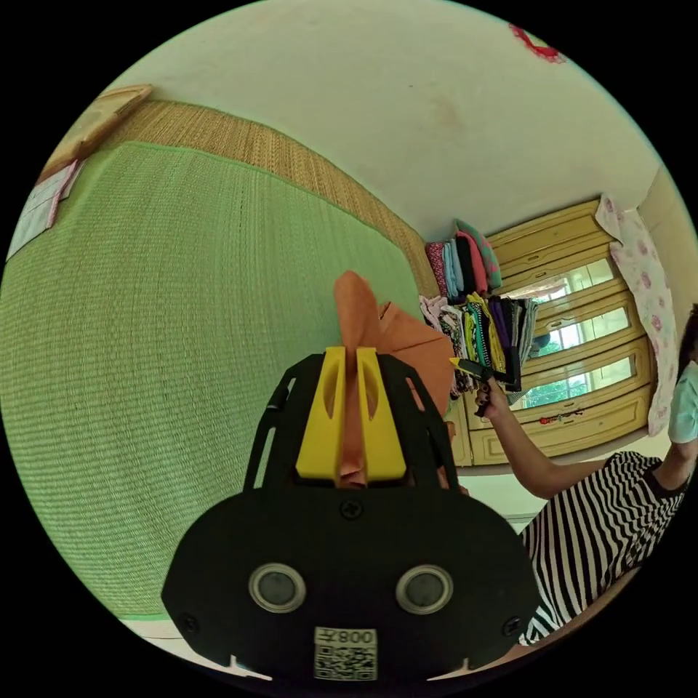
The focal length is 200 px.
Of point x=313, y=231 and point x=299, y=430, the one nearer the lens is point x=299, y=430.
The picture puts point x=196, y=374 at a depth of eight inches.
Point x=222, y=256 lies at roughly ten inches from the camera.
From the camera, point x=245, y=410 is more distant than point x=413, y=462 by seven inches.
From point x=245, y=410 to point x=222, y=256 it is nine inches.
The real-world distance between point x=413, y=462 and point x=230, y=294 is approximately twelve inches.
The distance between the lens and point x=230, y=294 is ten inches.
